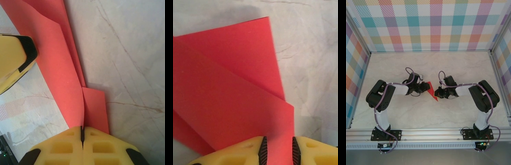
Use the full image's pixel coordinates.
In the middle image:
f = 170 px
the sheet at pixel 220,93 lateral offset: 0.025 m left
